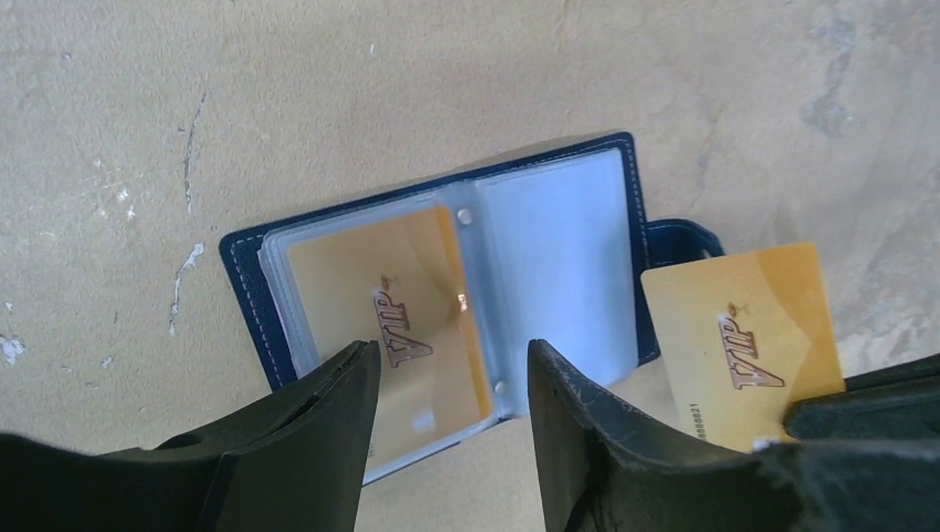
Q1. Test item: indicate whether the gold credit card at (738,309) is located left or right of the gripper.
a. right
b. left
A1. a

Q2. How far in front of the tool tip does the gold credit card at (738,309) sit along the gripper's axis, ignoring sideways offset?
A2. 1.6 centimetres

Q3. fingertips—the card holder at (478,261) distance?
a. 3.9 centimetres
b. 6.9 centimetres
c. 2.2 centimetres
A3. a

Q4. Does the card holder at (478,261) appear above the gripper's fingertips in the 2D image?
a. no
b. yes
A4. b

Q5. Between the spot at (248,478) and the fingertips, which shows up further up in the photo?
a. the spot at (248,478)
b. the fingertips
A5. b

